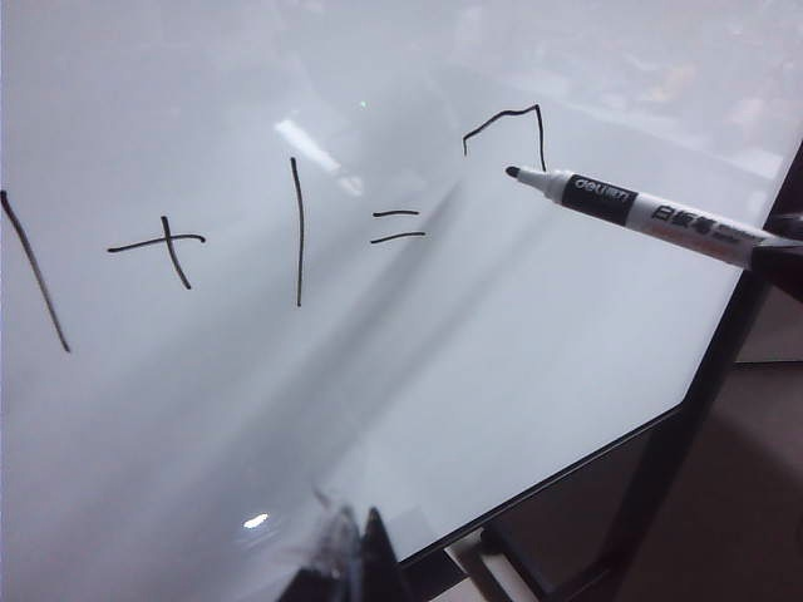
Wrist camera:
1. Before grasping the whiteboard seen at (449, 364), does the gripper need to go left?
no
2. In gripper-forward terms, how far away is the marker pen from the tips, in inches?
around 5.0 in
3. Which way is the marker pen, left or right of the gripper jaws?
right
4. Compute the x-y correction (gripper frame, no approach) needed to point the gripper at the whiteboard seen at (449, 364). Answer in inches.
right 1.2 in / down 4.8 in
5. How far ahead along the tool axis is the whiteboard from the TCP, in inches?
around 8.7 in
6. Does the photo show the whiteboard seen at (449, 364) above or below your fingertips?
above
